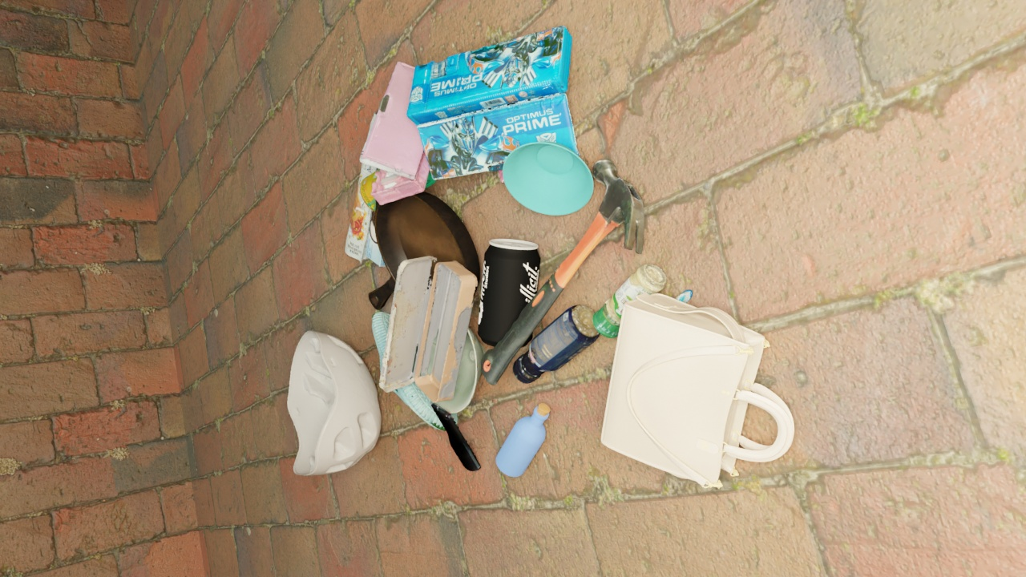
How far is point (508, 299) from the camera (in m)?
1.01
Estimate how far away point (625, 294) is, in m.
0.88
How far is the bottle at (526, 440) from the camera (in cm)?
106.7
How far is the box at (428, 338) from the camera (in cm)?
110.1
